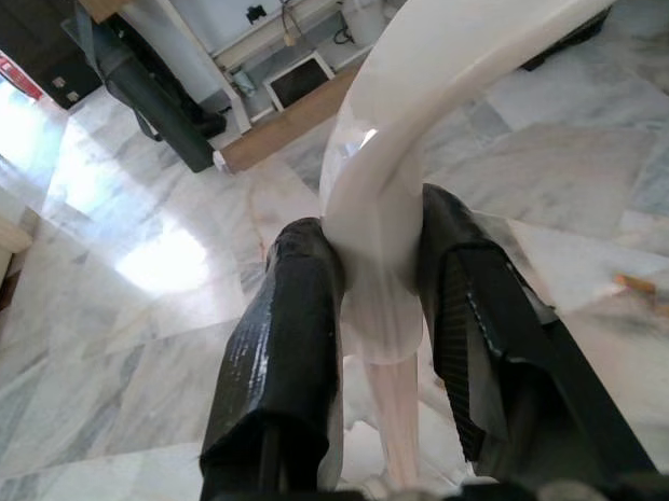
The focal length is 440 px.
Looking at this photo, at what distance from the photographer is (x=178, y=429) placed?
3.428 feet

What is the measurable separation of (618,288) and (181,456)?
984 mm

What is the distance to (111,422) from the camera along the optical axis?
1.155 m

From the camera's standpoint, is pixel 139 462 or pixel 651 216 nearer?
pixel 651 216

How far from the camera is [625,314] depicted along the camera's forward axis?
0.789 m

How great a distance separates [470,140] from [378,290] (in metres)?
1.211

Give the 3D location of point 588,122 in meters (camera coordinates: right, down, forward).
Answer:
(0.623, -0.315, 1.062)

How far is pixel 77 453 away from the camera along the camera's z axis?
1.146 m

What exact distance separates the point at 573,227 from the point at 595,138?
26.8cm

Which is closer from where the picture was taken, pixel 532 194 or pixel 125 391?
pixel 532 194

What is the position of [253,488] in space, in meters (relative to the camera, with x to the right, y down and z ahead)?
(-0.016, 0.048, 0.088)

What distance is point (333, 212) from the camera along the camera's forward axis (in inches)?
3.20

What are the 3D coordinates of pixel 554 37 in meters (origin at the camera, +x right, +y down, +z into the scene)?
(0.050, -0.049, 0.099)

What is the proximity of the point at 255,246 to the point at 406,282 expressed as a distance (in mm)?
1270

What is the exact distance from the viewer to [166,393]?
1131mm

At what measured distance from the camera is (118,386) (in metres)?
1.231

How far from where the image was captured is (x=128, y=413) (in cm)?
114.9

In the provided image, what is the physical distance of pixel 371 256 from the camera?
0.087 metres

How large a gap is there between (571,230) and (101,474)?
122.6 centimetres

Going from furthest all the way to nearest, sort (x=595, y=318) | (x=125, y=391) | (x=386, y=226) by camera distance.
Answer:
(x=125, y=391) → (x=595, y=318) → (x=386, y=226)

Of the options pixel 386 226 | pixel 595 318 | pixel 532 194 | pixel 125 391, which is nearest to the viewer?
pixel 386 226

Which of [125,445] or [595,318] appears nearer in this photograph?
[595,318]

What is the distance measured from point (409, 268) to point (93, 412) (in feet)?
4.544
